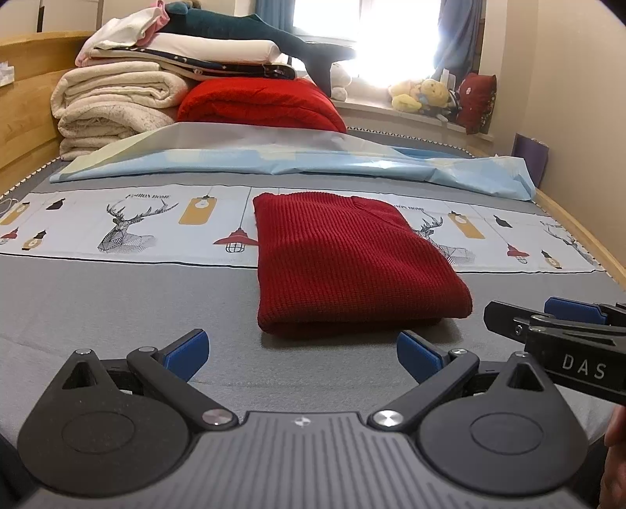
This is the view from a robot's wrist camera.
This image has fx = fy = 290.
The printed deer-pattern strip @ 129,223 is less than 30cm from camera, true? Write 1 for yes and 0 for no.
0
How far is the spot at 233,369 from the spot at 129,130? Roughly is fine.
approx 93cm
How far off is the dark red knitted sweater @ 352,266 from whoever took this picture? Roughly is fine.
33cm.
